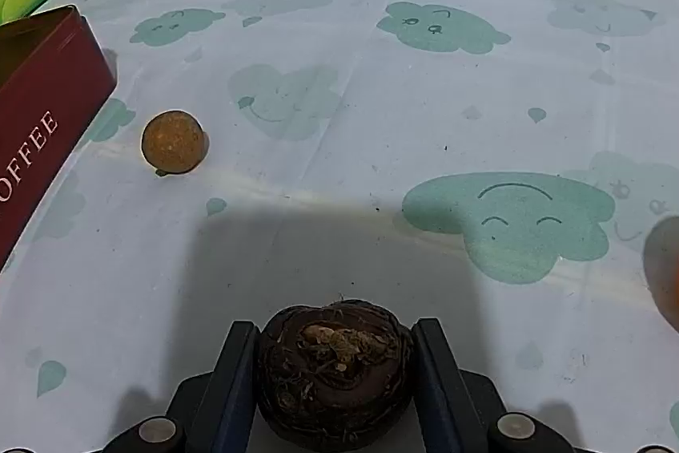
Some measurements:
Which one is closer up, the small brown fruit at [172, 143] or the object at [499, 50]? small brown fruit
With the gripper opened to 5cm, will the small brown fruit at [172, 143] fit between the fingers? Yes.
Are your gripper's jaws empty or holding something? They are holding something.
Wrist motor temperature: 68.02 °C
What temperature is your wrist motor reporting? 68.02 °C
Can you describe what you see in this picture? A black gripper holds a dark brown, rounded item over a pale tablecloth printed with green smiling clouds, with a small brown ball-shaped item and part of a dark red box nearby.
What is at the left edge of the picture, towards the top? It is a dark red box with pale lettering on its side.
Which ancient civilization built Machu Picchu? The Inca
